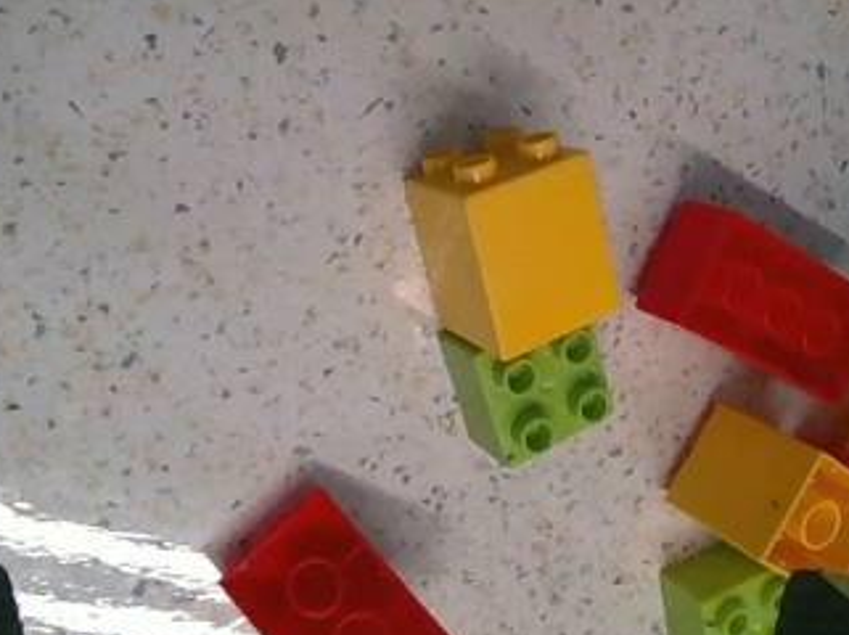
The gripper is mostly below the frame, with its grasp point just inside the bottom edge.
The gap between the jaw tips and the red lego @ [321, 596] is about 15 cm.
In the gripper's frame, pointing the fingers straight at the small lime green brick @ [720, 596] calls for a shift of 9 cm to the right and 14 cm down.
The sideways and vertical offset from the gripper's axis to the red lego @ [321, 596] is 2 cm to the left and 10 cm down.
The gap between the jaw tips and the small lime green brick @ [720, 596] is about 22 cm.
